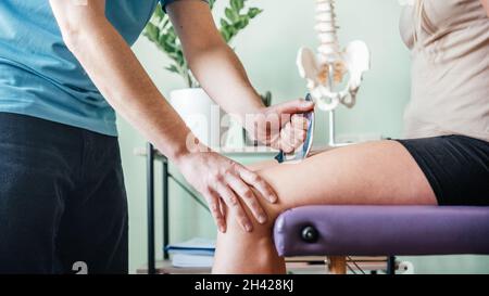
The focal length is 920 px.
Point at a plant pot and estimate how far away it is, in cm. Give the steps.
Position in the image: (200, 115)
Edge pixels: (178, 89), (222, 142)
Span in the image = sqrt((222 - 178)**2 + (142 - 89)**2) = 69 px
Actual span ~ 17.9 cm
Depth = focal length * actual span / span in the image = 920 * 17.9 / 69 = 238.7 cm
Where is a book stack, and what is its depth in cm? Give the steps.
Position in the image: (192, 253)
Edge pixels: (170, 254), (214, 251)
Span in the image = sqrt((214 - 170)**2 + (254 - 251)**2) = 44 px
Actual span ~ 11.4 cm
Depth = focal length * actual span / span in the image = 920 * 11.4 / 44 = 238.4 cm
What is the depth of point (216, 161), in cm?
124.7
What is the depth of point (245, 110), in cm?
150.8
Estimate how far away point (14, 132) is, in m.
1.351
